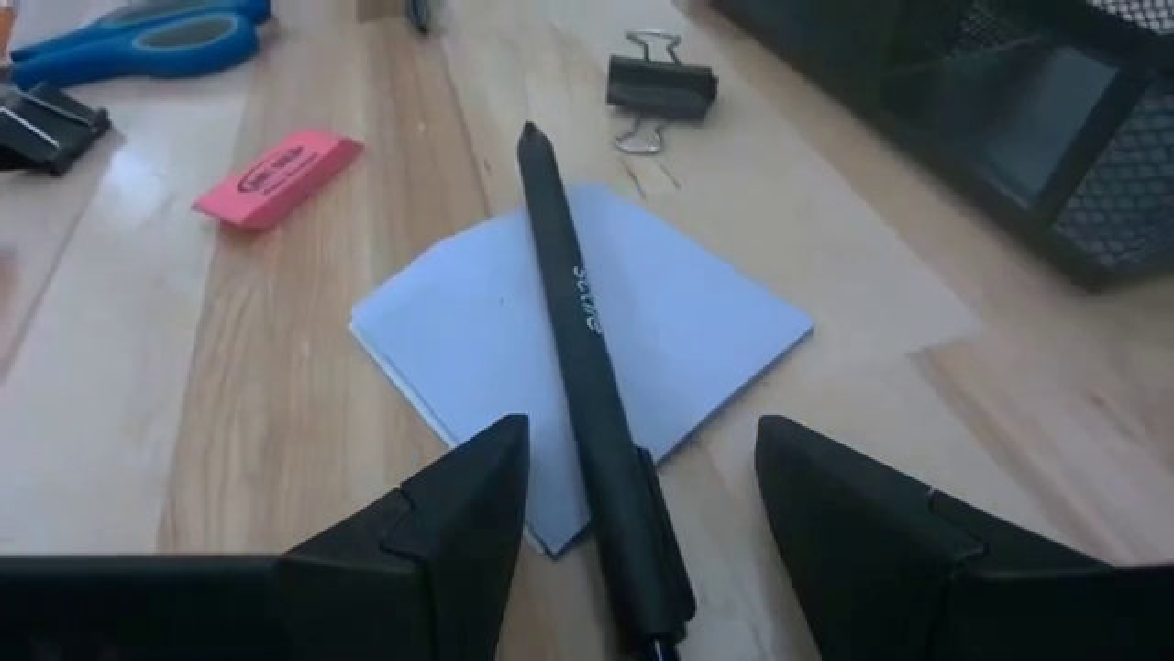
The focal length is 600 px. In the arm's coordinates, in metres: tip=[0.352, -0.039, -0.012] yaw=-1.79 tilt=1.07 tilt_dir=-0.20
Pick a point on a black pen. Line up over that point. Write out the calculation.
Black pen: pixel (586, 375)
Going straight down, the gripper lands at: (645, 441)
Gap right in the picture: about -0.011 m
Gap up in the picture: about 0.011 m
Picture right, in the arm's axes = (cos(yaw), sin(yaw)) = (cos(-1.79), sin(-1.79)) = (-0.217, -0.976)
Picture up, in the arm's axes = (-sin(yaw), cos(yaw)) = (0.976, -0.217)
Move = gap right * picture right + gap up * picture up = -0.011 * (-0.217, -0.976) + 0.011 * (0.976, -0.217) = (0.013, 0.008) m
Target = tip + move = (0.352, -0.039) + (0.013, 0.008) = (0.365, -0.031) m
Distance to move = sqrt(0.013^2 + 0.008^2) = 0.015 m
Already lined up (within 0.02 m)? 0.015 < 0.02, so yes
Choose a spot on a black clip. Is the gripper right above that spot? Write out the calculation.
Black clip: pixel (663, 83)
Going straight down, the gripper lands at: (645, 441)
Gap right in the picture: about 0.013 m
Gap up in the picture: about 0.124 m
Picture right, in the arm's axes = (cos(yaw), sin(yaw)) = (cos(-1.79), sin(-1.79)) = (-0.217, -0.976)
Picture up, in the arm's axes = (-sin(yaw), cos(yaw)) = (0.976, -0.217)
Move = gap right * picture right + gap up * picture up = 0.013 * (-0.217, -0.976) + 0.124 * (0.976, -0.217) = (0.118, -0.040) m
Target = tip + move = (0.352, -0.039) + (0.118, -0.040) = (0.470, -0.079) m
Distance to move = sqrt(0.118^2 + (-0.040)^2) = 0.125 m
Lined up (within 0.02 m)? 0.125 >= 0.02, so no
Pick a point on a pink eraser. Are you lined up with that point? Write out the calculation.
Pink eraser: pixel (276, 175)
Going straight down, the gripper lands at: (645, 441)
Gap right in the picture: about -0.104 m
Gap up in the picture: about 0.093 m
Picture right, in the arm's axes = (cos(yaw), sin(yaw)) = (cos(-1.79), sin(-1.79)) = (-0.217, -0.976)
Picture up, in the arm's axes = (-sin(yaw), cos(yaw)) = (0.976, -0.217)
Move = gap right * picture right + gap up * picture up = -0.104 * (-0.217, -0.976) + 0.093 * (0.976, -0.217) = (0.113, 0.081) m
Target = tip + move = (0.352, -0.039) + (0.113, 0.081) = (0.465, 0.042) m
Distance to move = sqrt(0.113^2 + 0.081^2) = 0.139 m
Lined up (within 0.02 m)? 0.139 >= 0.02, so no
